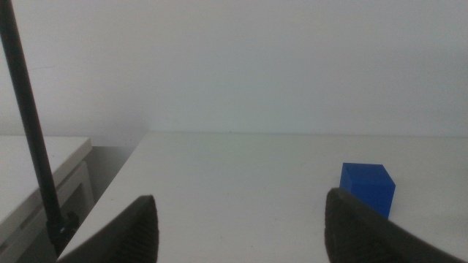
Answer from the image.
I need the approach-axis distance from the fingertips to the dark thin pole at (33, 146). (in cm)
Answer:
31.4 centimeters forward.
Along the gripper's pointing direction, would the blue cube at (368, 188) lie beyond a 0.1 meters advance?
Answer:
Yes.
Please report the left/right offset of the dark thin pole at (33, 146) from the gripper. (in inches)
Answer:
Probably 10.8 inches to the left.
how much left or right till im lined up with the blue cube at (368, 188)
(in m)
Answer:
I'd say 0.154 meters to the right.
